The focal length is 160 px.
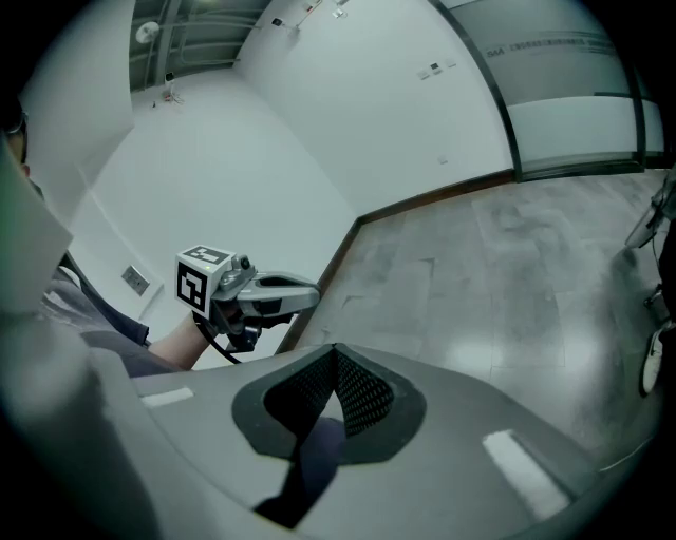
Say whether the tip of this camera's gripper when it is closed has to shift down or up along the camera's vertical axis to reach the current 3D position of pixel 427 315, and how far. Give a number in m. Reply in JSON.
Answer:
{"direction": "down", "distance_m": 0.267}

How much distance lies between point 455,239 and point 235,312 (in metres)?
1.543

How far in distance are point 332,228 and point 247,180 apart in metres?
1.187

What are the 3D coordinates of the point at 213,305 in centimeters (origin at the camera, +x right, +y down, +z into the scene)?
(-14.9, 4.6, 16.3)

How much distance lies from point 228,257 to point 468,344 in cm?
107.7

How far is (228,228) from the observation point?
126.4cm

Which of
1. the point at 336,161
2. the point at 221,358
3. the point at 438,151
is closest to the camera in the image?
the point at 221,358

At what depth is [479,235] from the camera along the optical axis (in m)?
1.026

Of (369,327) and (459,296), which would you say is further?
(369,327)

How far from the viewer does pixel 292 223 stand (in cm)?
172.5

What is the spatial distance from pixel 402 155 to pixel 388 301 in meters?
1.605

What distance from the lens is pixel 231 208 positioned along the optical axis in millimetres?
1282

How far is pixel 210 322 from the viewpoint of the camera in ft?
0.559

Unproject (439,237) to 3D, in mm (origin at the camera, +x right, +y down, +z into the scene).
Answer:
(953, -272, 1299)

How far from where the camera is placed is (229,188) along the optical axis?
4.150 feet

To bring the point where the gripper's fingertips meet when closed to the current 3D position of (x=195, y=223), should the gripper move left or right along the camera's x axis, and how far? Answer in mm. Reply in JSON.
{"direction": "left", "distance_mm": 1178}

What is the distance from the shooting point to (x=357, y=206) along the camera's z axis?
7.587 ft

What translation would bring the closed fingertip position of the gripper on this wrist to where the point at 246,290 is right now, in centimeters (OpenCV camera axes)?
(-10.8, -2.3, 8.2)

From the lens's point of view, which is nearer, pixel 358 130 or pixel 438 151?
pixel 438 151

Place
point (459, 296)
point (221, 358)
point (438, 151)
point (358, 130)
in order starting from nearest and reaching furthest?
1. point (459, 296)
2. point (221, 358)
3. point (438, 151)
4. point (358, 130)

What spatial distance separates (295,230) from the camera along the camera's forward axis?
1747 millimetres

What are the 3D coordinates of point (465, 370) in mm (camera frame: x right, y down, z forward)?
(658, 528, 592)

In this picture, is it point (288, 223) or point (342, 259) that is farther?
point (342, 259)

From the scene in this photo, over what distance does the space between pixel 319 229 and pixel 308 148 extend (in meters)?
1.184

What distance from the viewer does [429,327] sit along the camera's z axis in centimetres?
88.3

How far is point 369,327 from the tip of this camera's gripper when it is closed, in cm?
117.2

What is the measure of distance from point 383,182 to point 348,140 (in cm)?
69.2
